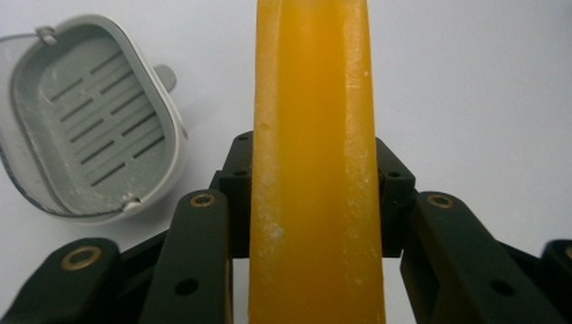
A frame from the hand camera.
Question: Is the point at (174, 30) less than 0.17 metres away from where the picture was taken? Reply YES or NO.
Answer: NO

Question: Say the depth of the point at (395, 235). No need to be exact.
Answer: 9 centimetres

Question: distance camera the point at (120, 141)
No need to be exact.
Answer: 18 centimetres

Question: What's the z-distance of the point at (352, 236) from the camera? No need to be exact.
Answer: 7 centimetres

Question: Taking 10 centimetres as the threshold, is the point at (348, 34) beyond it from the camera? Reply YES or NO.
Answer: NO

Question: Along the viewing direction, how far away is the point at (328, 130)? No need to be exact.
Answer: 8 centimetres

